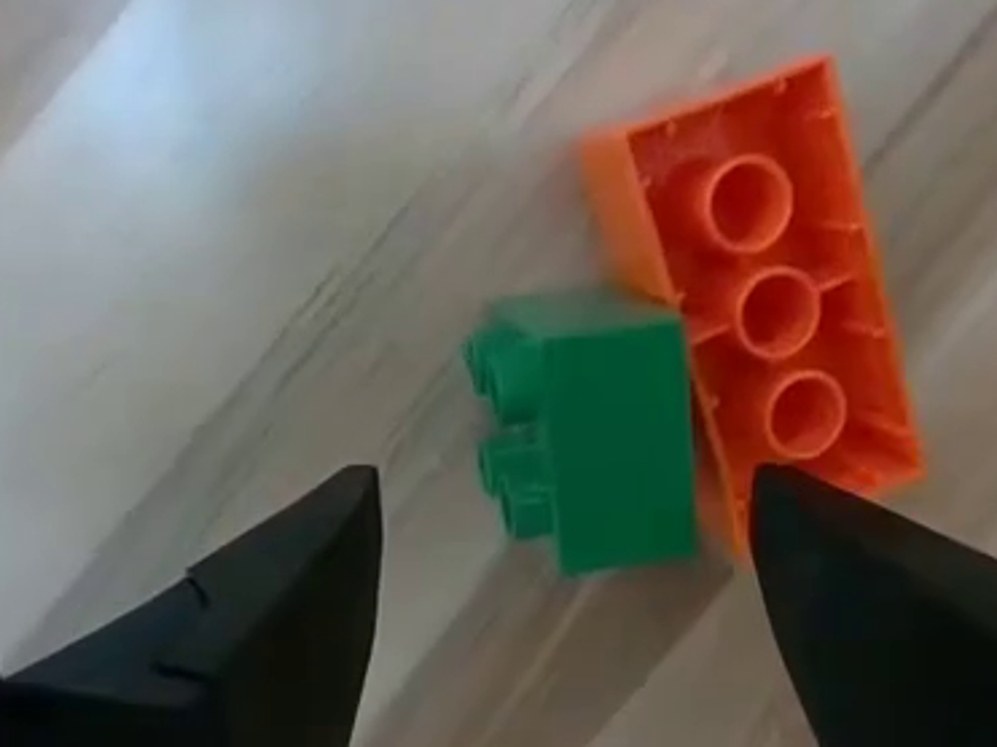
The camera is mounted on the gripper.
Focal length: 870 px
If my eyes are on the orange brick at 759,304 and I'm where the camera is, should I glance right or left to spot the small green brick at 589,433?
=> Left
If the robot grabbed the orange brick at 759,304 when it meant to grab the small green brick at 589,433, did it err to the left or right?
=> Right
